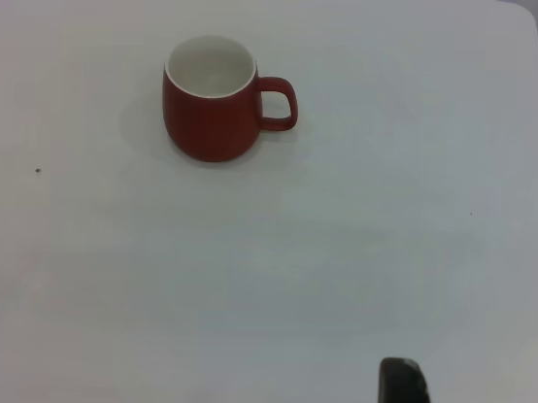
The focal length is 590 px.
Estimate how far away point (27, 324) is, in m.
0.48
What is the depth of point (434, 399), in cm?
47.7
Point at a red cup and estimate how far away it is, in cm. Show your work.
Location: (214, 86)
Opposite edges: (193, 39), (249, 146)
Size in the image = √((249 − 193)² + (146 − 39)²) = 121 px
Real size ≈ 11.2 cm
Distance from the camera = focal length × real size / size in the image = 590 × 11.2 / 121 = 54.6 cm
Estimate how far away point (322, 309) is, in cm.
50.7
